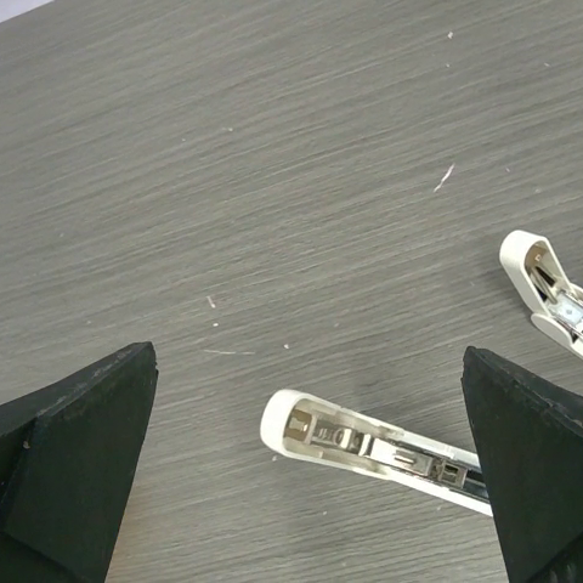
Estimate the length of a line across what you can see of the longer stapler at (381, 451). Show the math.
True size: about 2.9 cm
Edges: (374, 476), (389, 424)
Size in pixels = sqrt((389 - 374)^2 + (476 - 424)^2) = 54 px
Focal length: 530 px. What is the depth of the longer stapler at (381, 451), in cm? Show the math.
Distance = focal length * true size / size in pixels = 530 * 2.9 / 54 = 28.5 cm
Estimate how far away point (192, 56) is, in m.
0.455
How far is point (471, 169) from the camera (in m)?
0.363
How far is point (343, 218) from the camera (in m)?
0.374
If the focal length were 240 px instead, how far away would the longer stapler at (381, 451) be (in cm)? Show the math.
Distance = focal length * true size / size in pixels = 240 * 2.9 / 54 = 12.9 cm
